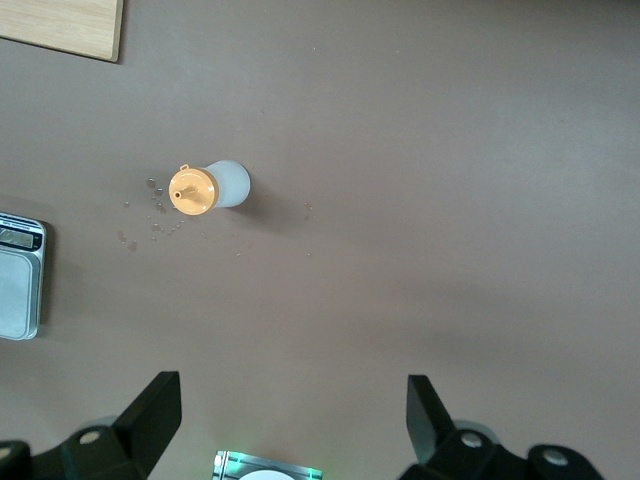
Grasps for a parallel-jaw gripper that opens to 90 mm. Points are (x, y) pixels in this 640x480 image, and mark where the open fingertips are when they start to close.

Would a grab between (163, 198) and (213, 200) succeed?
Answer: Yes

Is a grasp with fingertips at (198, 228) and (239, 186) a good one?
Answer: No

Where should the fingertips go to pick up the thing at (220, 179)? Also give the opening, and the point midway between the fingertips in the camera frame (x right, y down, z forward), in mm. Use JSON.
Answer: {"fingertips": [[163, 210], [206, 163]], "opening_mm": 74, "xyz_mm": [-153, -61, 429]}

